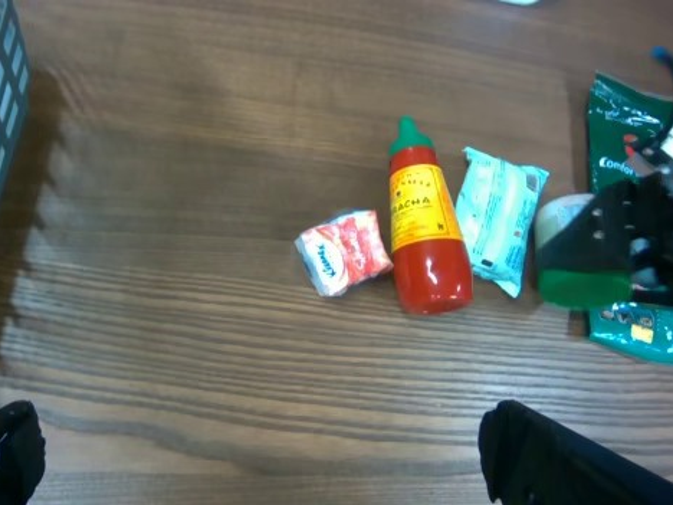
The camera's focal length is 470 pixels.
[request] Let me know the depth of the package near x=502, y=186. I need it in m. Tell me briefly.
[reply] Looks like 0.428 meters.
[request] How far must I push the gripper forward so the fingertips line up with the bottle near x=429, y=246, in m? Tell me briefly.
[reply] 0.267 meters more.
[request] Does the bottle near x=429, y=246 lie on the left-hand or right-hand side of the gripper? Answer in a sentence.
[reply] Pretty sure it's right.
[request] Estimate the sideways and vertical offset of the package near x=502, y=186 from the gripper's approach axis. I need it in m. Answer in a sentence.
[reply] Shift 0.215 meters right and 0.055 meters down.
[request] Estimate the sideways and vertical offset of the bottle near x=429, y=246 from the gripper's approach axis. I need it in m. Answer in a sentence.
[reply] You'd move 0.127 meters right and 0.081 meters down.
